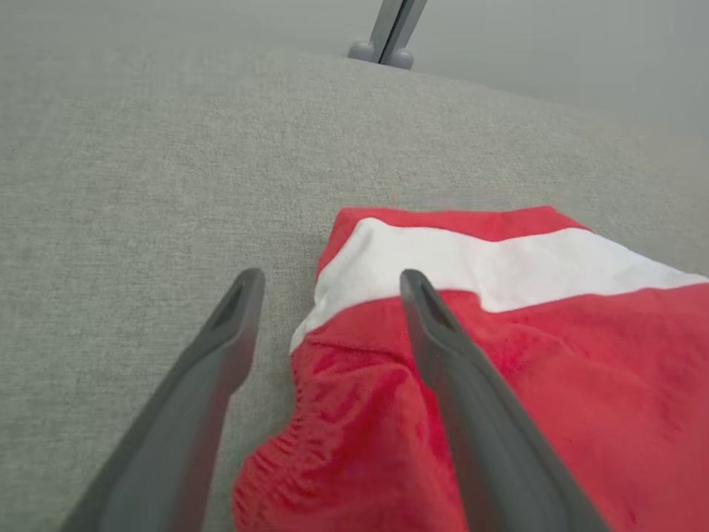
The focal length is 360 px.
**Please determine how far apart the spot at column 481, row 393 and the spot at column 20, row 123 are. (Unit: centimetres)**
24.5 centimetres

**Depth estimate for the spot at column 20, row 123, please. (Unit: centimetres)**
17.4 centimetres

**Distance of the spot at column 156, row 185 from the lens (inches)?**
6.9 inches

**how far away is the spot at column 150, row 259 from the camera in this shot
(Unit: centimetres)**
15.6 centimetres

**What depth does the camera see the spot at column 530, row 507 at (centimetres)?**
5.3 centimetres

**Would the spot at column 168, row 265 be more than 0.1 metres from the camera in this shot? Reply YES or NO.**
YES

